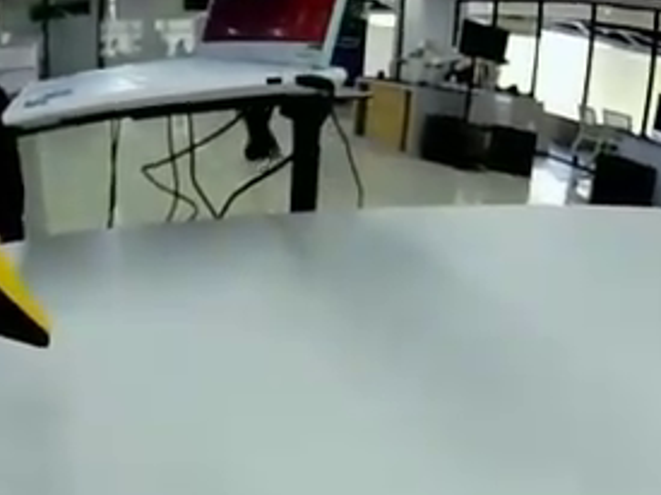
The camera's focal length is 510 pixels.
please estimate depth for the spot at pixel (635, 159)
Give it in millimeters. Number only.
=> 4072
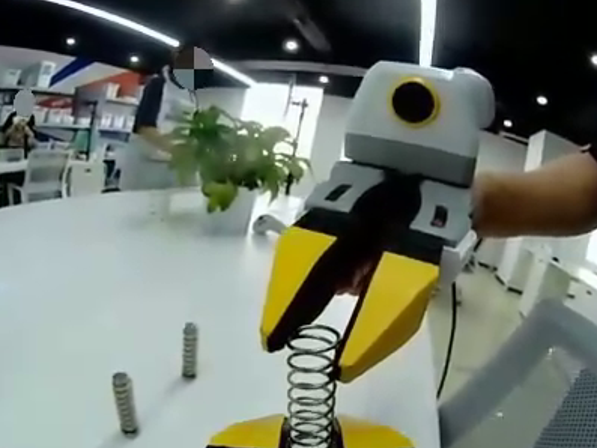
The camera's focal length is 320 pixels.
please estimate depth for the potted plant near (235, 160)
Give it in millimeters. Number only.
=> 793
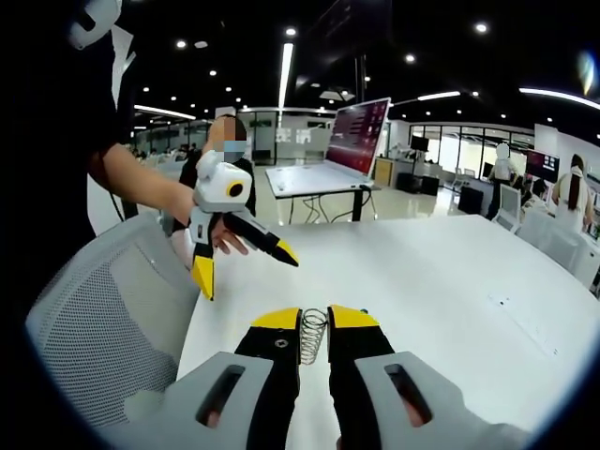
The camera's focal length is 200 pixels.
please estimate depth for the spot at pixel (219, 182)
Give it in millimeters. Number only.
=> 242
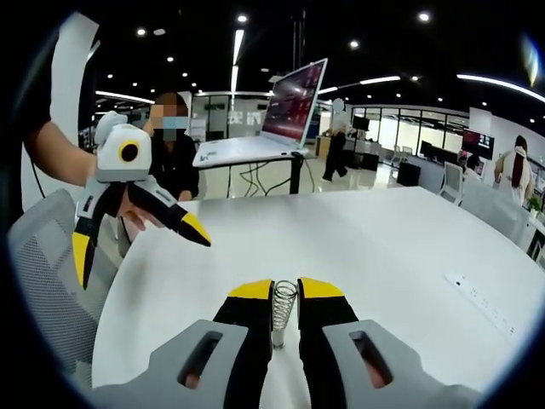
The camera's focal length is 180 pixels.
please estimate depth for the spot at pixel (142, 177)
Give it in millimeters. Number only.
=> 183
